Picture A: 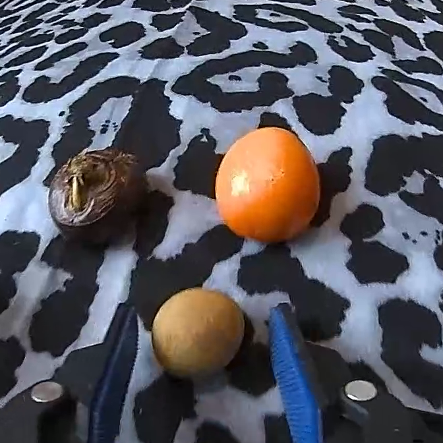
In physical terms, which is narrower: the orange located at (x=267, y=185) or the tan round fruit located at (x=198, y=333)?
The tan round fruit
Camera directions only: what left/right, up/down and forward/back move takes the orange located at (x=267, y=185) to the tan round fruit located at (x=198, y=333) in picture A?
Left: 0.022 m, down: 0.042 m, back: 0.020 m
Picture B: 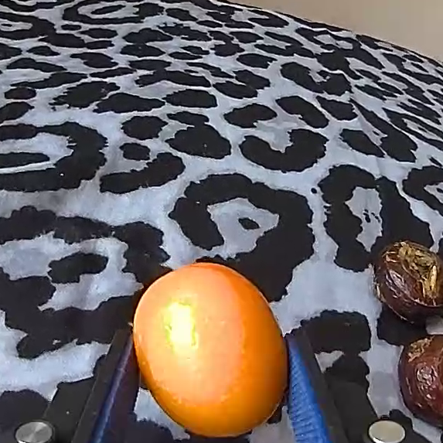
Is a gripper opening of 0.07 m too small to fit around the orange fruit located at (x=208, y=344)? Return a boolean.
False
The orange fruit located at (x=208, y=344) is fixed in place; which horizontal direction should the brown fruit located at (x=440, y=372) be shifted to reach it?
Left
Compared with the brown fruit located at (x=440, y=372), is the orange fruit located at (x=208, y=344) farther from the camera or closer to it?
Closer
